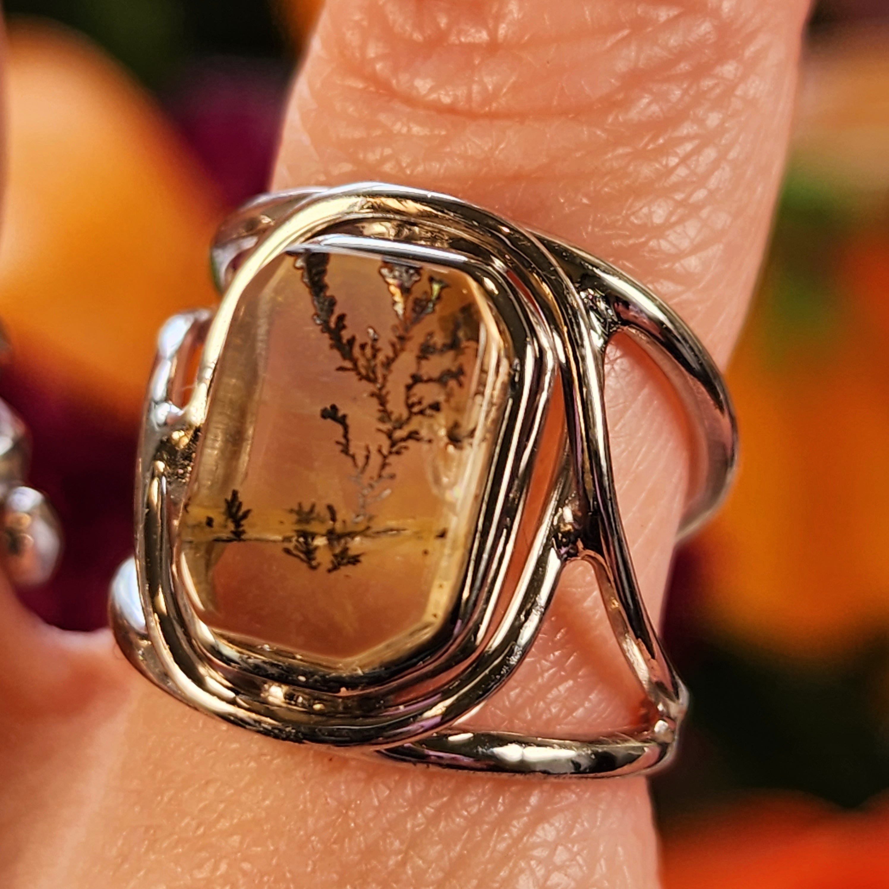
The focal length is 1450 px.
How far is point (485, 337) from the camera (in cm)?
5.1
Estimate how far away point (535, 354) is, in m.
0.050
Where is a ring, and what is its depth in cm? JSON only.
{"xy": [395, 481], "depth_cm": 5.1}
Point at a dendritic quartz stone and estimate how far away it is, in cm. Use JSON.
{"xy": [342, 456], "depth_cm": 5.1}
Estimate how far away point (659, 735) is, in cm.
5.4
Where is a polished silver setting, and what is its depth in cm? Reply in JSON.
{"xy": [493, 610], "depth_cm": 5.0}
